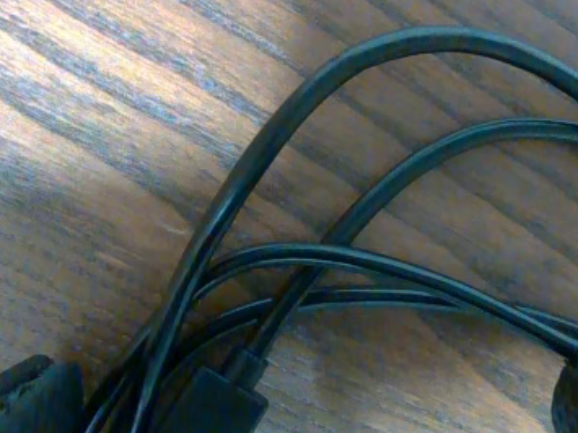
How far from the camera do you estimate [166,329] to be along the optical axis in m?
0.100

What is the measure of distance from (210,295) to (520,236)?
66 millimetres

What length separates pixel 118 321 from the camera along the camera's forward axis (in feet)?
0.337

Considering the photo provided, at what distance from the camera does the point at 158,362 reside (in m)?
0.098

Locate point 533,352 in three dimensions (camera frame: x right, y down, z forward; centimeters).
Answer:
(5.3, 3.0, 11.2)

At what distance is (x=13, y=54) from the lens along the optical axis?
0.098m

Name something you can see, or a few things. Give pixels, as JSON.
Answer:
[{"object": "black cable", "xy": [446, 36]}]

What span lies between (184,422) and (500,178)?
0.078 meters

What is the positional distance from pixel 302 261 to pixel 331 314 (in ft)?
0.044

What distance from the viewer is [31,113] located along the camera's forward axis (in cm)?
9.9

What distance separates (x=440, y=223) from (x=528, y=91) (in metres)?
0.034

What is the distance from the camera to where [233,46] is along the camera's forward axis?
0.334 feet

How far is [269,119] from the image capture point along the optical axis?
4.07 inches

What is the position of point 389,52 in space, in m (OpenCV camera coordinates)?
(0.020, -0.033, 0.104)

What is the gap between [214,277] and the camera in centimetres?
10.3
